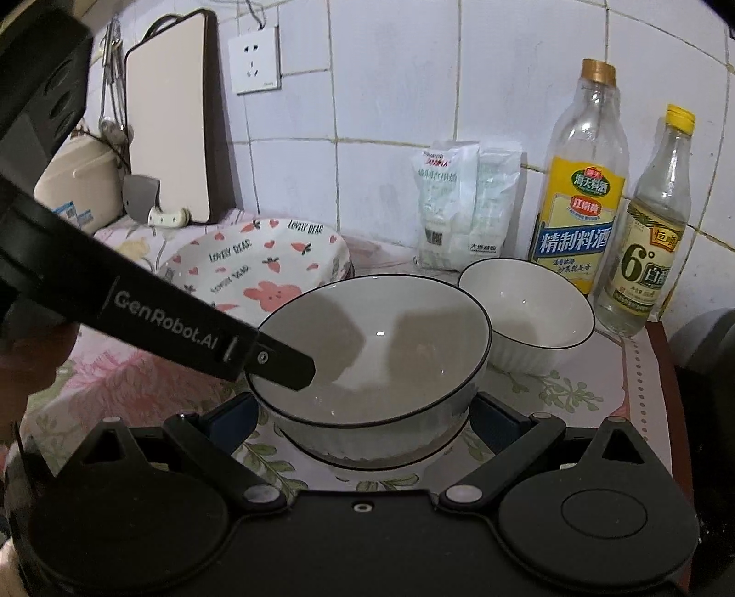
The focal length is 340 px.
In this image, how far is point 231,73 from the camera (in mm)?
373

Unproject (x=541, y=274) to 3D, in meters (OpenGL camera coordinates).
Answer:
(0.166, 0.040, -0.283)

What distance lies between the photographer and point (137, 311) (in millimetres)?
82

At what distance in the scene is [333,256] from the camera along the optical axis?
13.43 inches

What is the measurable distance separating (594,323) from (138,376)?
0.40m

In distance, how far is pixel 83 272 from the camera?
6.6 cm

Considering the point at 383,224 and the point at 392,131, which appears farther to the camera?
the point at 383,224

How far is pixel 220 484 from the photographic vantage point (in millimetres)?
57

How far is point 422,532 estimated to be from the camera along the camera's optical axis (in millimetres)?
48

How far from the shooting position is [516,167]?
0.973ft

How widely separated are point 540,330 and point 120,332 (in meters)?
0.31

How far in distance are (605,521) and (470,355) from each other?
0.346 ft

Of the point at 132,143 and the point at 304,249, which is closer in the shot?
the point at 304,249

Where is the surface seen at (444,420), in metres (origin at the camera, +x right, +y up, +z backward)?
(0.028, -0.034, -0.110)

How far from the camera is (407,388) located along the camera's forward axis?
0.16m

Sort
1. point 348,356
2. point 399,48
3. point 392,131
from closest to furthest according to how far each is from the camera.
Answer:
point 348,356 → point 399,48 → point 392,131

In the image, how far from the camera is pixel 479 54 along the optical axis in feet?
0.83

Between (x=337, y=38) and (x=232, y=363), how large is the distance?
391mm

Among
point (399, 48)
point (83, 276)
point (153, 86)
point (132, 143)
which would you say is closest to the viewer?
point (83, 276)

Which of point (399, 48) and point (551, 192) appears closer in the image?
point (551, 192)

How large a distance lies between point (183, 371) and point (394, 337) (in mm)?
202

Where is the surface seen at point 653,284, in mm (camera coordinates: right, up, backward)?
(289, 34, -245)

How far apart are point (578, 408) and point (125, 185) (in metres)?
0.83
